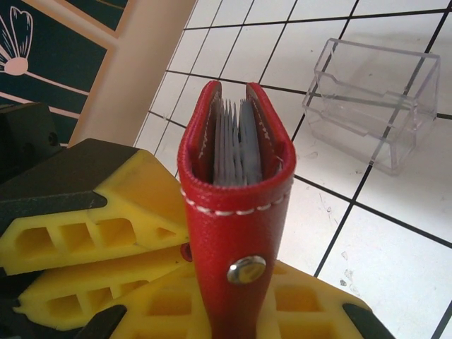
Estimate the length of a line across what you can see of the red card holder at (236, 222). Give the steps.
Actual size ≈ 1.7 cm
Opposite edges: (186, 210), (286, 210)
Size in pixels = 286 - 186 = 100 px
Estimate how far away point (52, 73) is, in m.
0.573
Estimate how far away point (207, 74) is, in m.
0.513
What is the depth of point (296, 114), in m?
0.350
